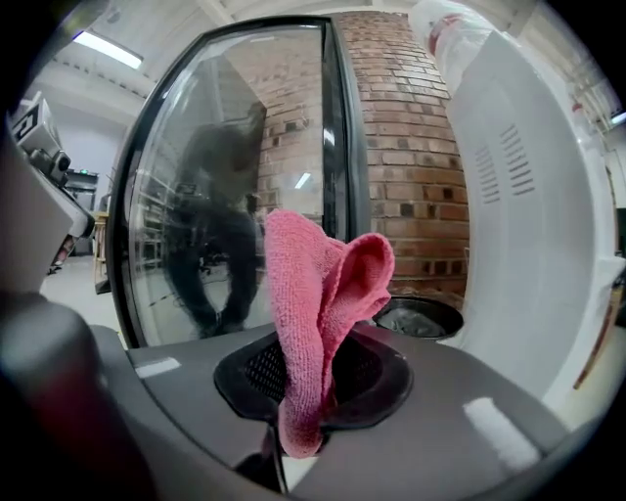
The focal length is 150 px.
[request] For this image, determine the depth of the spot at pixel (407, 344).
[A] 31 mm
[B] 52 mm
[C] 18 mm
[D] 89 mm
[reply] B
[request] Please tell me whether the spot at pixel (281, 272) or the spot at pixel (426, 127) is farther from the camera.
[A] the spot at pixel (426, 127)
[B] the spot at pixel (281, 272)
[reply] A
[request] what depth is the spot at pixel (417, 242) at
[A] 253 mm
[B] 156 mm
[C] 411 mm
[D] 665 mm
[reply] C
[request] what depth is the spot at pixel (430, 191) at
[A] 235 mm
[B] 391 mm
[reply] B
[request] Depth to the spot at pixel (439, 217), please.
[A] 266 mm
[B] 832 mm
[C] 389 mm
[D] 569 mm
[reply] C
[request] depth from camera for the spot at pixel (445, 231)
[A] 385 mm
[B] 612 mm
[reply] A
